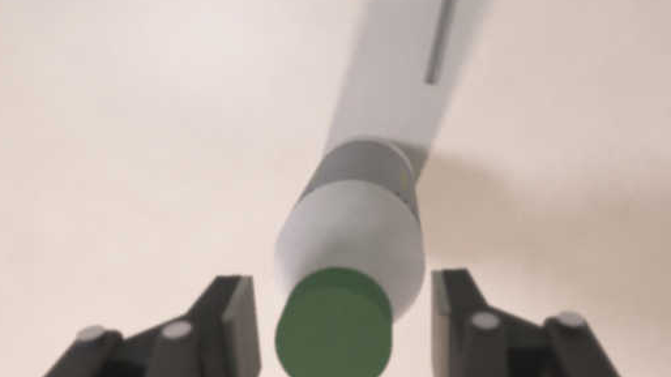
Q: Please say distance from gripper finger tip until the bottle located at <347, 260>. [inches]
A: 1.3 in
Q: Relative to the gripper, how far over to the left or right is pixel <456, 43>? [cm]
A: 4.7 cm right
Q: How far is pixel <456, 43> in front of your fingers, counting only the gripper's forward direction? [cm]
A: 17.4 cm
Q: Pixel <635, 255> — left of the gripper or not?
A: No
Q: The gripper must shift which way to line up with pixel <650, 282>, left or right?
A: Right
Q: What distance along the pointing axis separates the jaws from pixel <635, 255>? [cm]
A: 16.3 cm
